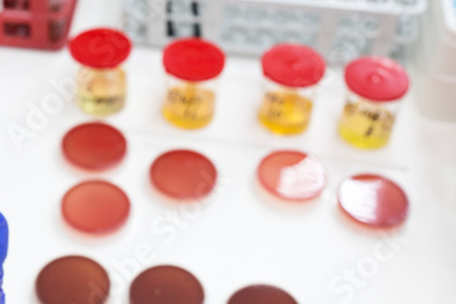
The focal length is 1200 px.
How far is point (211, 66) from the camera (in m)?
1.108
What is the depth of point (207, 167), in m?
1.083
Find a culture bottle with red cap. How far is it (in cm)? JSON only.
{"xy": [372, 101], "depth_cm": 108.7}
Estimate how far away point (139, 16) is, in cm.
121.0
